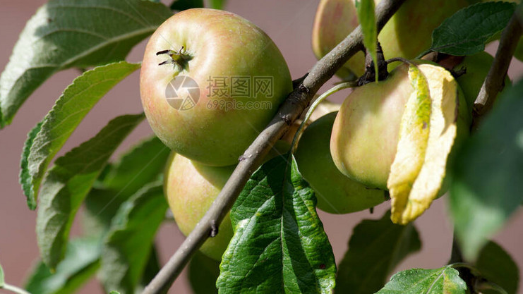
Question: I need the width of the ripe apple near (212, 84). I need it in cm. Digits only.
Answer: 7

